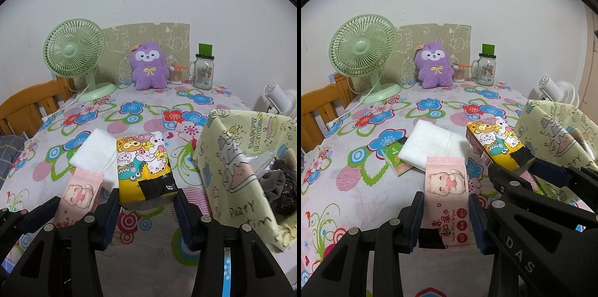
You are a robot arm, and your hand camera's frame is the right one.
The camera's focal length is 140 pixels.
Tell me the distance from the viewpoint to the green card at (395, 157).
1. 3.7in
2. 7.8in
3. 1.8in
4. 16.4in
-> 2
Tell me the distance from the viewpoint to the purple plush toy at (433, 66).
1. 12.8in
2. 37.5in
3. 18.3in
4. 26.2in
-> 3
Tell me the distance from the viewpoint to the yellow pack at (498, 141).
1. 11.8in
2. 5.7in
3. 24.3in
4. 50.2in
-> 2
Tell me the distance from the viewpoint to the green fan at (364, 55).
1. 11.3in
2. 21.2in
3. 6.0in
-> 1
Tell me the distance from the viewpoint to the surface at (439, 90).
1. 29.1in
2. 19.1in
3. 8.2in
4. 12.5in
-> 2
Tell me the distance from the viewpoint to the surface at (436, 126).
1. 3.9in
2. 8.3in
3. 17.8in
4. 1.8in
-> 2
